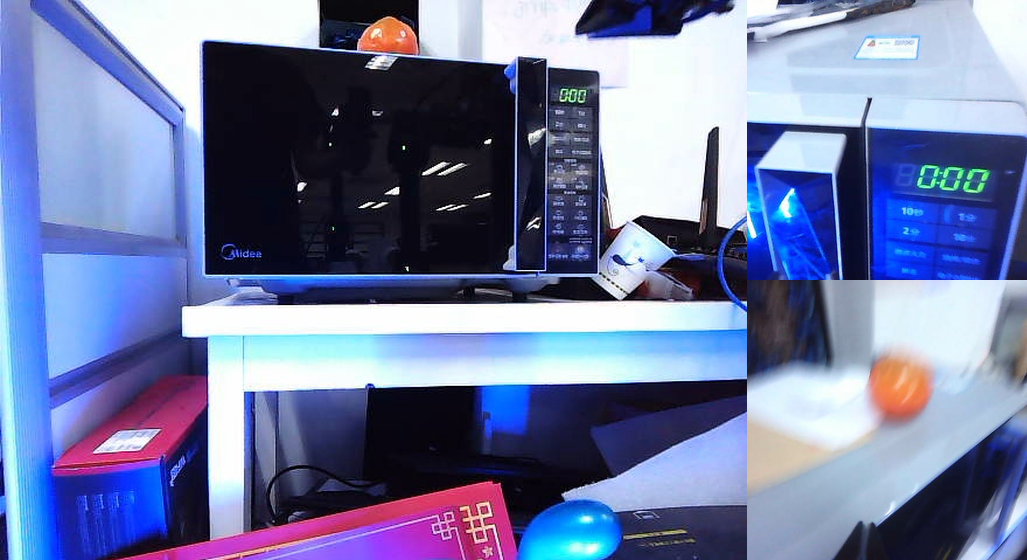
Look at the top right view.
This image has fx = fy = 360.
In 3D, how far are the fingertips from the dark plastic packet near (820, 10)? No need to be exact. About 324 millimetres.
